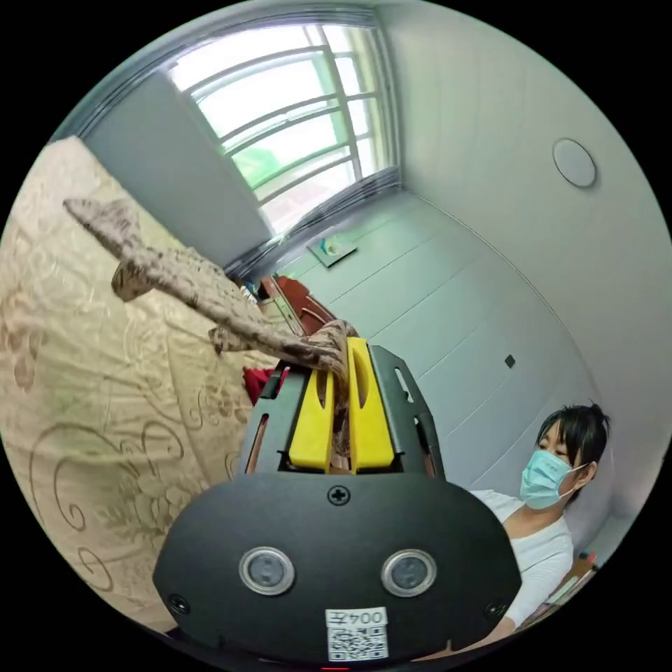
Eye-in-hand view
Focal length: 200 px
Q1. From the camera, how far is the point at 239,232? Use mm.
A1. 2070 mm or so.

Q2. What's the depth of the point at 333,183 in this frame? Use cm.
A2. Roughly 240.0 cm from the viewpoint.

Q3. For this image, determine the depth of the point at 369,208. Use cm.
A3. 278.8 cm, roughly.

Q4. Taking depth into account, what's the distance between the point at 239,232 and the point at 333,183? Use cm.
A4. Straight line: 158.0 cm.

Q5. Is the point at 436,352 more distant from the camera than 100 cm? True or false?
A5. true

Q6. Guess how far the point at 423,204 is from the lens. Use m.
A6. I'd estimate 2.648 m.

